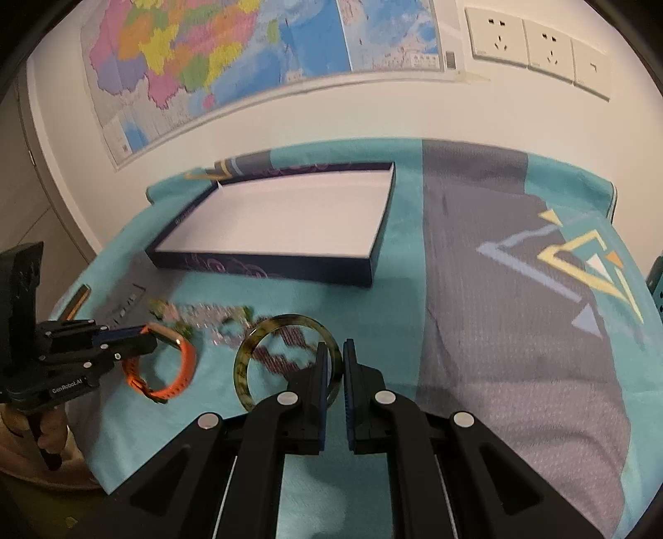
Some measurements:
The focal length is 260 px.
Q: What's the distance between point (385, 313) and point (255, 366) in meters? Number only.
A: 0.101
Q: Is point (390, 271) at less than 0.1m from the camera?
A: No
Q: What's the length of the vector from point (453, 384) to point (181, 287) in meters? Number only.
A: 0.277
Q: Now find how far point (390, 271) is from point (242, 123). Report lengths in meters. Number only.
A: 0.399
